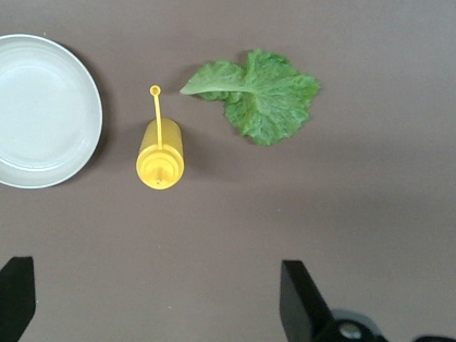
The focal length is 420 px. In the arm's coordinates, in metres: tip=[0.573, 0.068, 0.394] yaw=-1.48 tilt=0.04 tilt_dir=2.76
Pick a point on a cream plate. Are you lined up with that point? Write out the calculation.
Cream plate: at (23, 100)
Spot straight below the gripper: (183, 114)
Offset right in the image ≈ -0.208 m
Offset up in the image ≈ 0.023 m
Image right, in the arm's axes = (cos(yaw), sin(yaw)) = (cos(-1.48), sin(-1.48)) = (0.091, -0.996)
Image up, in the arm's axes = (-sin(yaw), cos(yaw)) = (0.996, 0.091)
Move = offset right × image right + offset up × image up = -0.208 × (0.091, -0.996) + 0.023 × (0.996, 0.091) = (0.004, 0.209) m
Target = tip + move = (0.573, 0.068) + (0.004, 0.209) = (0.577, 0.277) m
Length of the move = √(0.004² + 0.209²) = 0.209 m
Lined up (within 0.02 m)? 0.209 ≥ 0.02, so no
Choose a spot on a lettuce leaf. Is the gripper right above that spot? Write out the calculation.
Lettuce leaf: at (267, 95)
Spot straight below the gripper: (183, 114)
Offset right in the image ≈ 0.106 m
Offset up in the image ≈ 0.027 m
Image right, in the arm's axes = (cos(yaw), sin(yaw)) = (cos(-1.48), sin(-1.48)) = (0.091, -0.996)
Image up, in the arm's axes = (-sin(yaw), cos(yaw)) = (0.996, 0.091)
Move = offset right × image right + offset up × image up = 0.106 × (0.091, -0.996) + 0.027 × (0.996, 0.091) = (0.037, -0.103) m
Target = tip + move = (0.573, 0.068) + (0.037, -0.103) = (0.610, -0.035) m
Length of the move = √(0.037² + (-0.103)²) = 0.109 m
Lined up (within 0.02 m)? 0.109 ≥ 0.02, so no
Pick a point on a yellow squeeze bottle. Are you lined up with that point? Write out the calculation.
Yellow squeeze bottle: at (160, 157)
Spot straight below the gripper: (183, 114)
Offset right in the image ≈ -0.020 m
Offset up in the image ≈ -0.018 m
Image right, in the arm's axes = (cos(yaw), sin(yaw)) = (cos(-1.48), sin(-1.48)) = (0.091, -0.996)
Image up, in the arm's axes = (-sin(yaw), cos(yaw)) = (0.996, 0.091)
Move = offset right × image right + offset up × image up = -0.020 × (0.091, -0.996) + (-0.018) × (0.996, 0.091) = (-0.020, 0.018) m
Target = tip + move = (0.573, 0.068) + (-0.020, 0.018) = (0.553, 0.086) m
Length of the move = √((-0.020)² + 0.018²) = 0.027 m
Lined up (within 0.02 m)? 0.027 ≥ 0.02, so no
